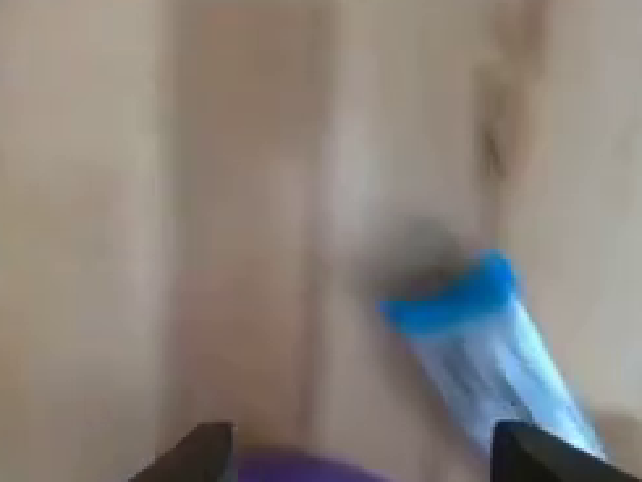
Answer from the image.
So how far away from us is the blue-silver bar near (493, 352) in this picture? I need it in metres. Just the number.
0.217
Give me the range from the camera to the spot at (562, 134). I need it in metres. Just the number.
0.208
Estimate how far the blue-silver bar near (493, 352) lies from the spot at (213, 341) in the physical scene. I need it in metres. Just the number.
0.075
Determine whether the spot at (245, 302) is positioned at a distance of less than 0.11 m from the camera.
No.
